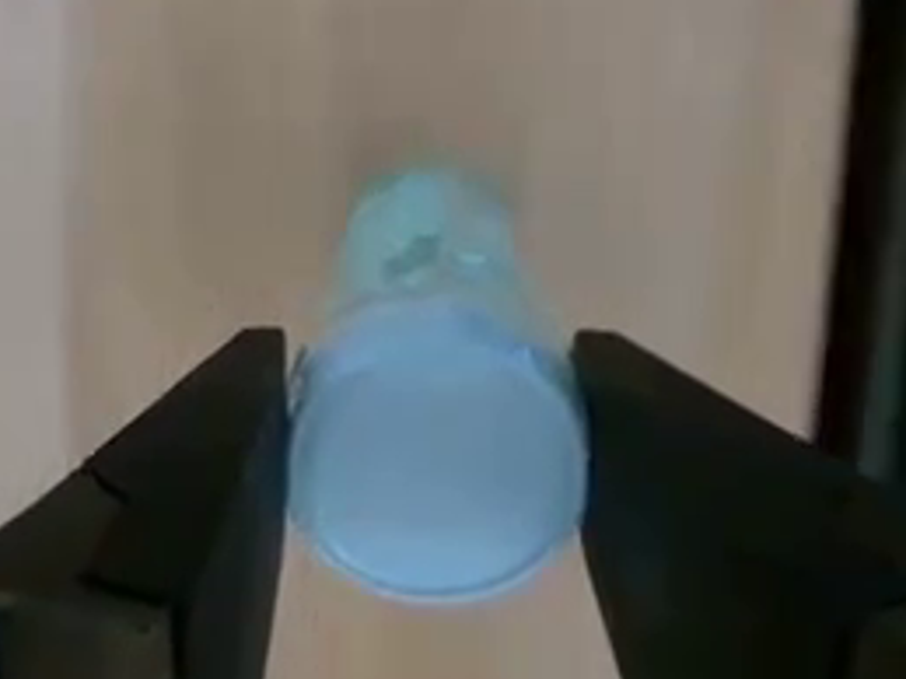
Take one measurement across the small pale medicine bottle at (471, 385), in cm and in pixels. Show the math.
True size ~ 2.4 cm
Opposite edges: (292, 385), (571, 385)
Size in pixels = 571 - 292 = 279 px
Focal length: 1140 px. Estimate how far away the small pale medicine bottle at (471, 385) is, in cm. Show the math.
Depth = focal length * true size / size in pixels = 1140 * 2.4 / 279 = 9.8 cm
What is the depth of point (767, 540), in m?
0.067
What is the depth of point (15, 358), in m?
0.162
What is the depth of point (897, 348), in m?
0.212
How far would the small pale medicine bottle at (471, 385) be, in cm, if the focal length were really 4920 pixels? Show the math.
Depth = focal length * true size / size in pixels = 4920 * 2.4 / 279 = 42.3 cm
